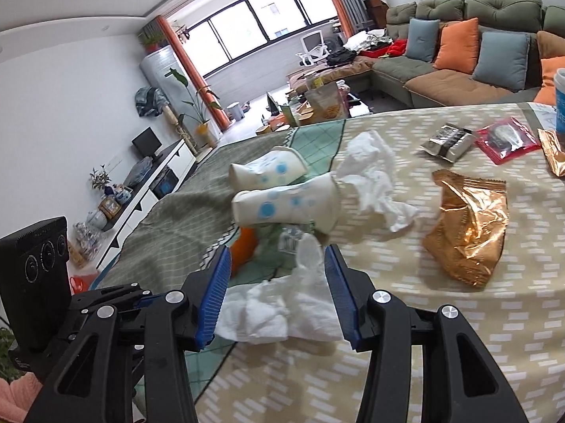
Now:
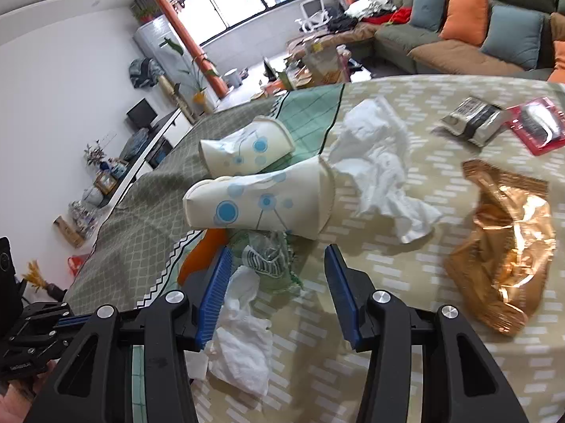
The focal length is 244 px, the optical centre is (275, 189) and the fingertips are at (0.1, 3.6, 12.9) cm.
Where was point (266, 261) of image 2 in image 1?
[296, 243]
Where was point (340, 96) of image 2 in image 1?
[342, 130]
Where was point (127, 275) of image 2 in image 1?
[160, 276]
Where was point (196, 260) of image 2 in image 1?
[238, 251]
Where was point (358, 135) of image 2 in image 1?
[357, 158]
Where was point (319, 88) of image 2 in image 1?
[324, 123]
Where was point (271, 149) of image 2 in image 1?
[290, 171]
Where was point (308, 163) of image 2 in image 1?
[323, 177]
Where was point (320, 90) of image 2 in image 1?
[325, 125]
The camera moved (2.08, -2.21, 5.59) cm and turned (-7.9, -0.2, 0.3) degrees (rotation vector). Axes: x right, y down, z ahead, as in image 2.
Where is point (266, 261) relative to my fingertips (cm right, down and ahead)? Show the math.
In image 1: (296, 243)
Lens distortion: small
Corrected for the turn = (296, 243) rotated by (7.9, 0.2, -0.3) degrees = (297, 208)
Parallax in y = 208 − 261 = -53 px
Pixels from centre = 208 − 189 = 19 px
Depth = (focal length × move down − pixels from centre × move ahead) / parallax = (244 × (-2.21) − 19 × 5.59) / (-53) = (-539.24 − 106.21) / (-53) = -645.45 / (-53) = 12.2 cm
Right of the camera = (x − centre x) × depth / focal length = (266 − 275) × 12.2 / 244 = -0.5 cm
Down from the camera = (y − centre y) × depth / focal length = (261 − 189) × 12.2 / 244 = 3.6 cm
Offset = (right, down, depth) − fingertips = (-0.5, 3.6, 12.2) − (0.1, 3.6, 12.9) = (-0.6, 0.0, -0.7) cm
Between the fingers? yes
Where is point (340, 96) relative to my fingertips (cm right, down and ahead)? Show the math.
In image 1: (342, 130)
Lens distortion: small
Corrected for the turn = (342, 130) rotated by (7.9, 0.2, -0.3) degrees = (346, 92)
Parallax in x = 346 − 340 = 6 px, too small to triangulate
Estimated depth ≈ 26.2 cm
Right of the camera ≈ 7.6 cm
Down from the camera ≈ -10.8 cm
Offset = (right, down, depth) − fingertips = (7.6, -10.8, 26.2) − (0.1, 3.6, 12.9) = (7.5, -14.4, 13.3) cm
Between the fingers? no
